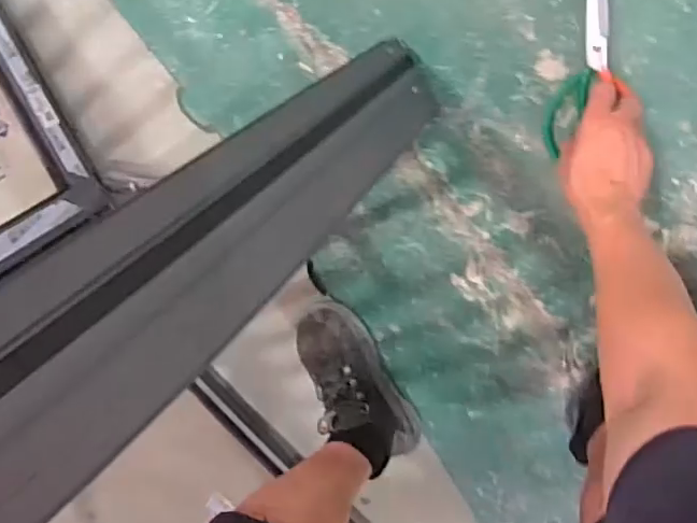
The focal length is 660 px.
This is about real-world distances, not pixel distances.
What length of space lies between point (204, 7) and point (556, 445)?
79.1 cm

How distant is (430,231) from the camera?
850 millimetres

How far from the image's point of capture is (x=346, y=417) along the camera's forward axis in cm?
90.8

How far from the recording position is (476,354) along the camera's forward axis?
2.976ft

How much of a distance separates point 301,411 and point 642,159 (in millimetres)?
662

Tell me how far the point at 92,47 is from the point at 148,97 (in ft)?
0.38

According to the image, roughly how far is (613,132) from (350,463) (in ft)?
1.63

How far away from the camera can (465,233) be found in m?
0.83

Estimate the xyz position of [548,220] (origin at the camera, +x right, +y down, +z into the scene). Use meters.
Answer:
(0.244, -0.045, 0.772)

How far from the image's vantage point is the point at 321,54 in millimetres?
785

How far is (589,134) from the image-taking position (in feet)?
2.04

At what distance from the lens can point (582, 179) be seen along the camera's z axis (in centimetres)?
60.5

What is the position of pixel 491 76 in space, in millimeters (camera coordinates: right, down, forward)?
(168, -201, 716)

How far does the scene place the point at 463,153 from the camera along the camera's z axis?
0.77 m

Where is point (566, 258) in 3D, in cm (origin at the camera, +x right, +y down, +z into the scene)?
(27.1, -0.1, 78.8)

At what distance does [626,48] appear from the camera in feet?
2.09
